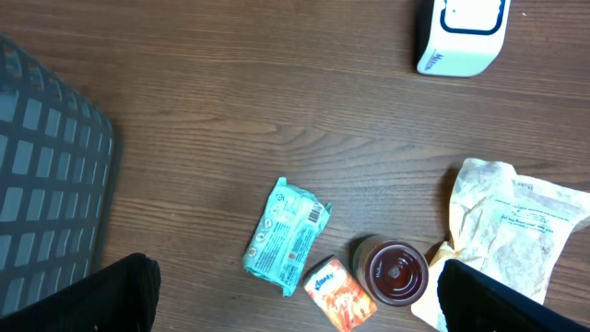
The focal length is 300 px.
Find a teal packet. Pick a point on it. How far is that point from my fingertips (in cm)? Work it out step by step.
Where the fingertips would meet: at (293, 272), depth ≈ 9.5 cm
Teal packet: at (296, 216), depth ≈ 36.6 cm
Forward = object depth − fingertip depth = 36.6 − 9.5 = 27.1 cm
Right of the fingertips ≈ 0.1 cm
Down from the fingertips ≈ 2.7 cm
Total distance = √(forward² + right² + down²) = √(27.1² + 0.1² + 2.7²) = 27.2 cm
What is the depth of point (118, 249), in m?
0.38
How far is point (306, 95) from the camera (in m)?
0.41
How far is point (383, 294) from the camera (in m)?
0.29
